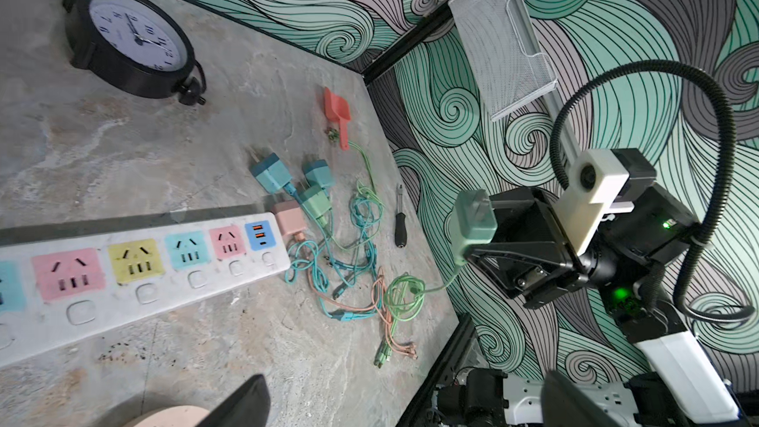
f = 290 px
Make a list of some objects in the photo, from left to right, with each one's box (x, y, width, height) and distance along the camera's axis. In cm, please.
blue charger: [251, 153, 48, 48]; 43.1 cm
pink charger: [271, 200, 36, 44]; 43.2 cm
blue cable: [284, 195, 99, 126]; 62.9 cm
blue charger: [303, 160, 32, 34]; 51.4 cm
red plastic scoop: [324, 87, 27, 63]; 62.1 cm
green cable: [329, 141, 56, 110]; 61.2 cm
pink cable: [371, 267, 46, 92]; 58.1 cm
green cable: [385, 268, 76, 54]; 61.1 cm
black screwdriver: [395, 184, 12, 64]; 69.5 cm

